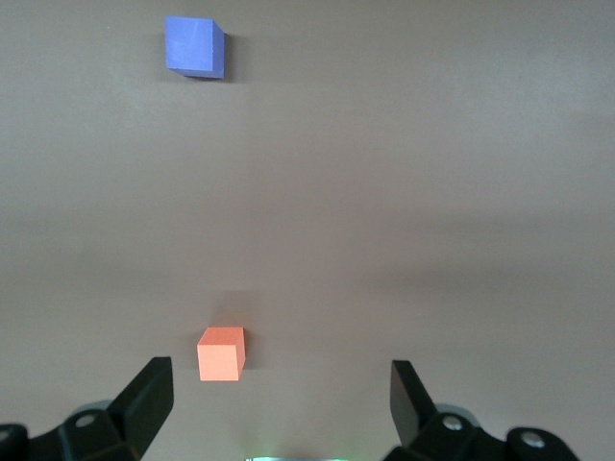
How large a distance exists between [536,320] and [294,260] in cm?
41.4

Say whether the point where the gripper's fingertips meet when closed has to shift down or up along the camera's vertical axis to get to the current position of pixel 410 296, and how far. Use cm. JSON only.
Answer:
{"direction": "down", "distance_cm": 4.5}

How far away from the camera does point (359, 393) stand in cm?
64.9

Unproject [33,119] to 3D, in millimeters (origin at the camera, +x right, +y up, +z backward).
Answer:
(-404, 164, -537)

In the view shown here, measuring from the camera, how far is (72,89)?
52.6 cm

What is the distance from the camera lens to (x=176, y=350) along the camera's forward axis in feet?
2.07

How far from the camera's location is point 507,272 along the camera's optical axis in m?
0.59

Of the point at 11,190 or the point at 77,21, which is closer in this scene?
the point at 77,21

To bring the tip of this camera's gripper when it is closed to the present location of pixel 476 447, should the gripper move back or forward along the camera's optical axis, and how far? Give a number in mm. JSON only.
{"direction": "back", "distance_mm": 64}

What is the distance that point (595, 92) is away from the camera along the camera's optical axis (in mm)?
524

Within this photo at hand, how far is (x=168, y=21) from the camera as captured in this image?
1.487ft

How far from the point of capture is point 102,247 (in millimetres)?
585

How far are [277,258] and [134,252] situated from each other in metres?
0.23

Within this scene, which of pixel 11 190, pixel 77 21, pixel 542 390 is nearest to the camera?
pixel 77 21

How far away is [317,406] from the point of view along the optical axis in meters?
0.66

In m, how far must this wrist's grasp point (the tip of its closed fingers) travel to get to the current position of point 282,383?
0.52

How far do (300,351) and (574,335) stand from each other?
1.512 ft

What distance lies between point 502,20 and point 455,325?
0.46 metres

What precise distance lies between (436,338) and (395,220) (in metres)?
0.22

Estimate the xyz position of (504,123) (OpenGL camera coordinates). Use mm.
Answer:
(281, 158, -535)

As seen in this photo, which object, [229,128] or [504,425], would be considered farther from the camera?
[504,425]

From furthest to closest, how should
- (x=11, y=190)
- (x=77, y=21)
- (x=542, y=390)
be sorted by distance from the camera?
(x=542, y=390) → (x=11, y=190) → (x=77, y=21)

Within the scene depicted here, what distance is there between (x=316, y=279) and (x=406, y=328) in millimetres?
175

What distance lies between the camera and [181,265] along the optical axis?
1.944 feet

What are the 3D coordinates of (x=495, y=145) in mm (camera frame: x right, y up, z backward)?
(272, 127, -543)

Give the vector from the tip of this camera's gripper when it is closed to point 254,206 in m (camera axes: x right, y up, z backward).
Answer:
(-0.074, 0.098, -0.404)

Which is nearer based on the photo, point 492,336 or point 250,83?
point 250,83
